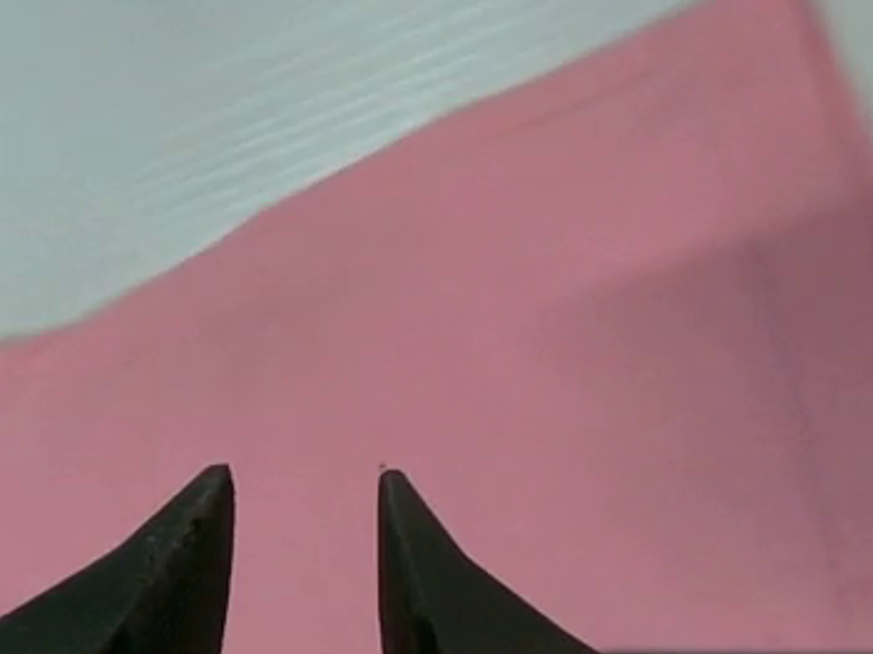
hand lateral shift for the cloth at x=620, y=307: 0.070 m to the right
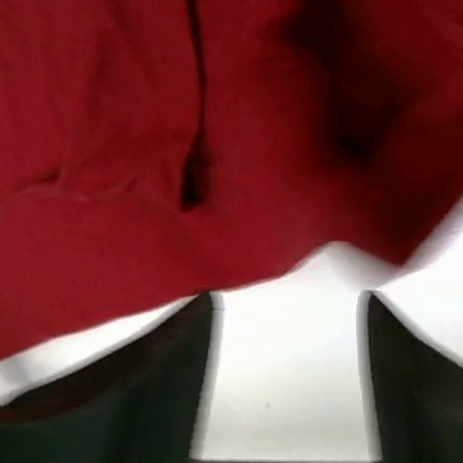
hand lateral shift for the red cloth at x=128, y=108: 0.084 m to the left
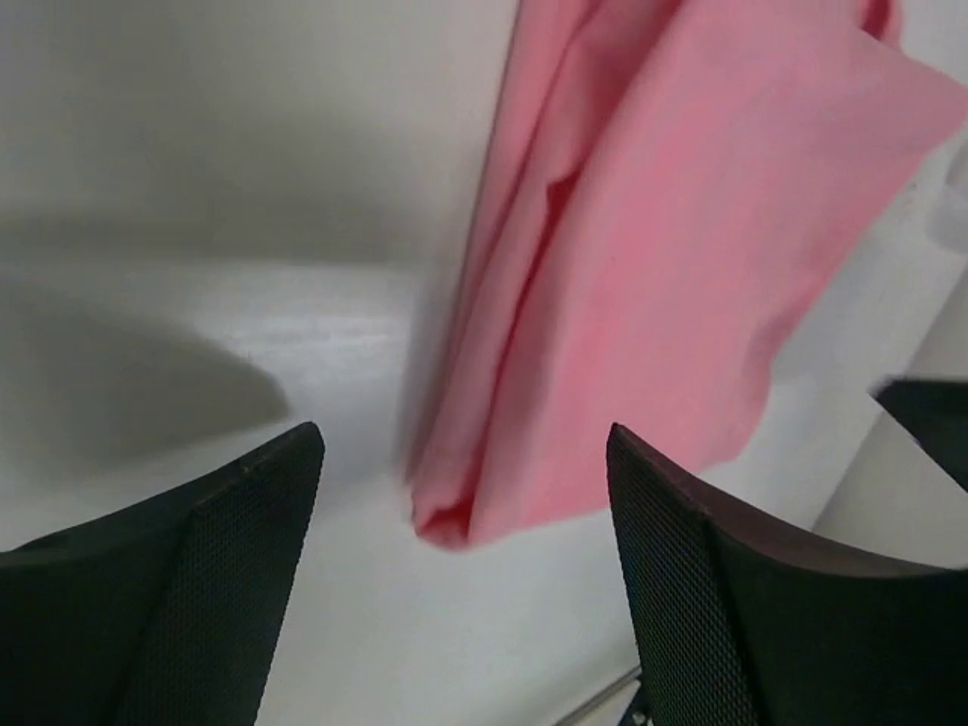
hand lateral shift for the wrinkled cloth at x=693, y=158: 0.069 m to the right
